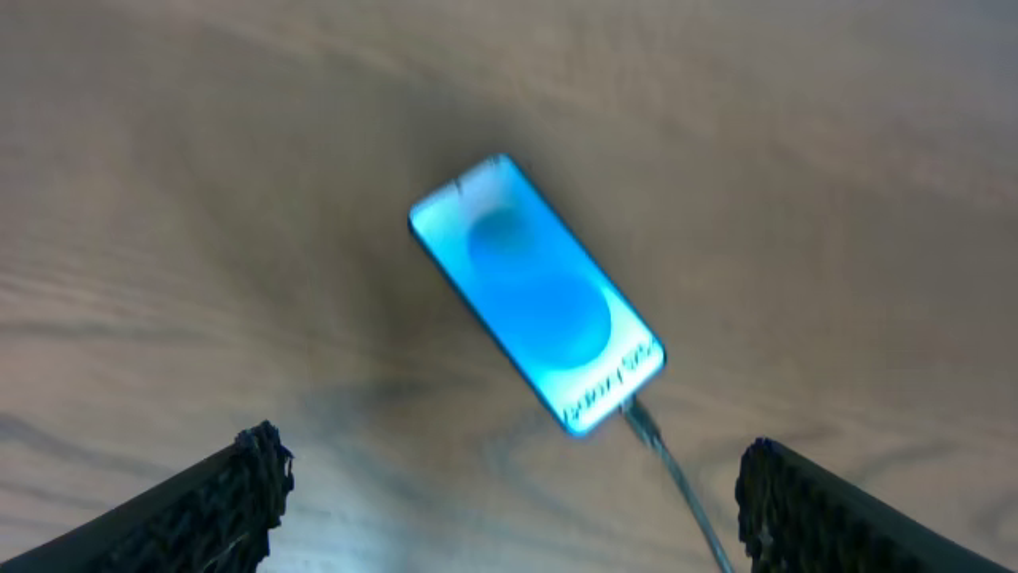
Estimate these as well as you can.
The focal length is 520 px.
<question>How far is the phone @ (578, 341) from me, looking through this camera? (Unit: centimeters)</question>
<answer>28.6 cm from the camera.</answer>
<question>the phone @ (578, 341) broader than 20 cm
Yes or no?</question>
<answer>no</answer>
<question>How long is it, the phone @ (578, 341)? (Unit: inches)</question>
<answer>It's about 6.2 in long.</answer>
